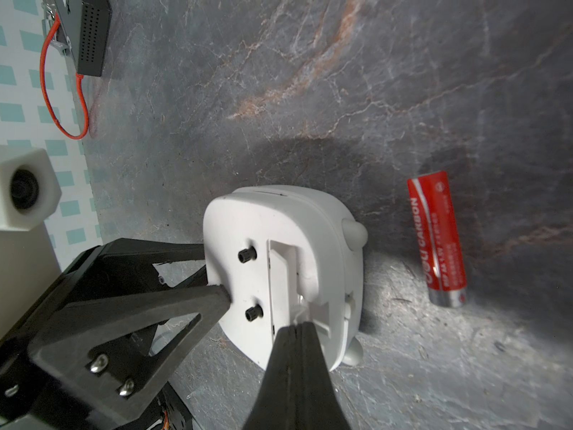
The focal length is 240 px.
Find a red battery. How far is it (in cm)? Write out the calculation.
Location: (430, 194)
Opposite edges: (425, 175), (450, 307)
Size in pixels = √((450 - 425)² + (307 - 175)²) = 134 px
Physical size ≈ 4.7 cm
Depth = focal length × physical size / size in pixels = 240 × 4.7 / 134 = 8.4 cm
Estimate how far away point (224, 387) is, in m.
0.26
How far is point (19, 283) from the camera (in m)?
0.12
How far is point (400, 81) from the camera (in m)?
0.10
